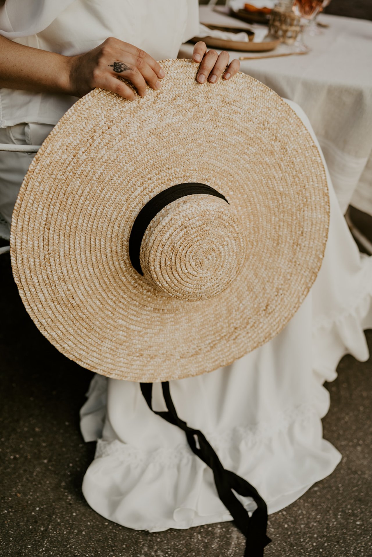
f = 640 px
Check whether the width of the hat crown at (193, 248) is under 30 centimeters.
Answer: Yes
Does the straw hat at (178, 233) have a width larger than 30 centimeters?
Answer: Yes
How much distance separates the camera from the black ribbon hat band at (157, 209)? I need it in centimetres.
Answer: 98.8 centimeters.
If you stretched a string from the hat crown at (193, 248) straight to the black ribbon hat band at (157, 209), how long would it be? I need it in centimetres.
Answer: It's about 8.2 centimeters.
